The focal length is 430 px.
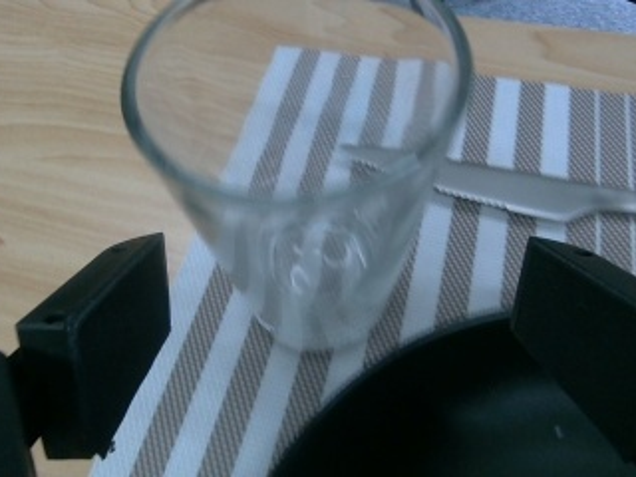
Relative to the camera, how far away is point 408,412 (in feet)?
0.45

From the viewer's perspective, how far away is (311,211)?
0.09m

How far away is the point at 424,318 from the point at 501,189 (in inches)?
2.56

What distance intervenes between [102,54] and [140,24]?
3.1cm

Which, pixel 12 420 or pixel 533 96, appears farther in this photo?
pixel 533 96

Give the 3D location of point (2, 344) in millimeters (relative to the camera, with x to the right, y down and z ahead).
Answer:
(-129, 44, 169)

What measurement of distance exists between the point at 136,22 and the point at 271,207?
9.33 inches

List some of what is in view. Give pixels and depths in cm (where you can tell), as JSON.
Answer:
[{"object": "knife", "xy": [563, 199], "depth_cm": 18.0}, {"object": "clear glass", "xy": [299, 169]}]

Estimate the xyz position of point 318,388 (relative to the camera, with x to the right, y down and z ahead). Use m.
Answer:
(0.000, 0.054, 0.156)

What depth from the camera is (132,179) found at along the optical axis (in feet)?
0.67

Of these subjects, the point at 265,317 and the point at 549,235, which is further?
the point at 549,235

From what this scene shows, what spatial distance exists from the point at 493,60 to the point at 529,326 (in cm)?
17.9

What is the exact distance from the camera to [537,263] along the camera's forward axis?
0.300 ft

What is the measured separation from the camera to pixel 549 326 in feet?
0.29

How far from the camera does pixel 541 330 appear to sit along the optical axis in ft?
0.30

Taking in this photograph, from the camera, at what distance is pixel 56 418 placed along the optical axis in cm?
6.5

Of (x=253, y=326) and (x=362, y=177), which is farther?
(x=362, y=177)

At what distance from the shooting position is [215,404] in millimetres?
155
